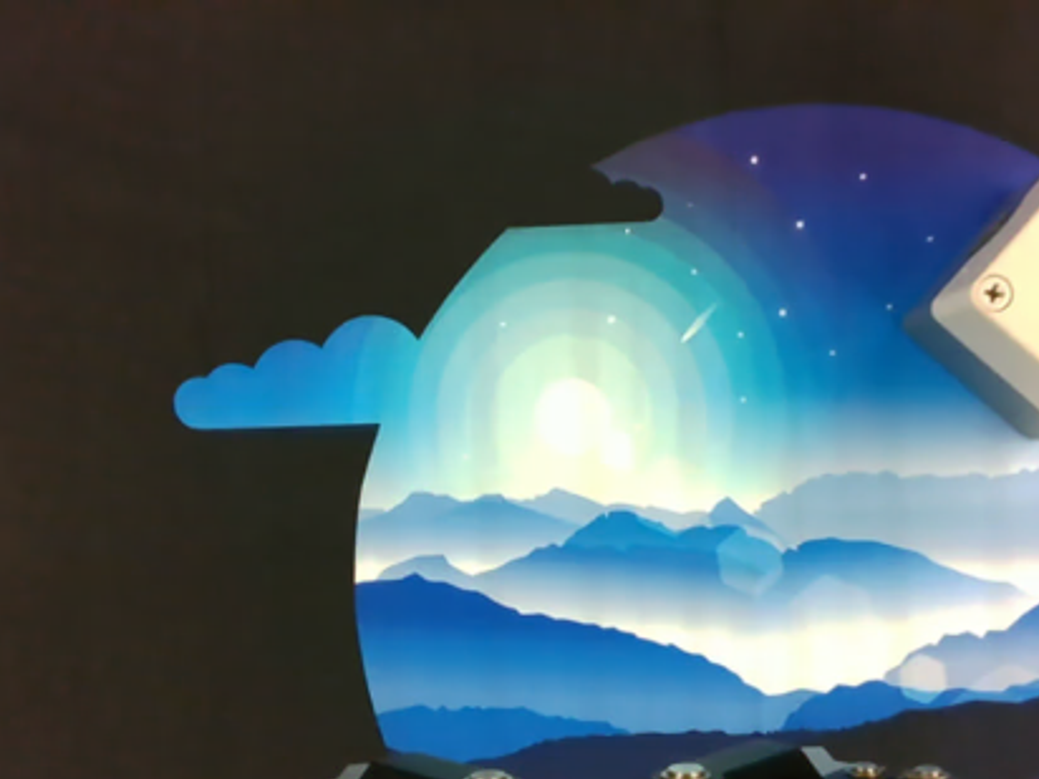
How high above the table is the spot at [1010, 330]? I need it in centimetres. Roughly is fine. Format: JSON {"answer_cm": 8}
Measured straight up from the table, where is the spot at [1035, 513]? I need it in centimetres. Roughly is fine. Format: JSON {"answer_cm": 0}
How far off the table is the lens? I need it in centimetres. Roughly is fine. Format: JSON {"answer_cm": 44}
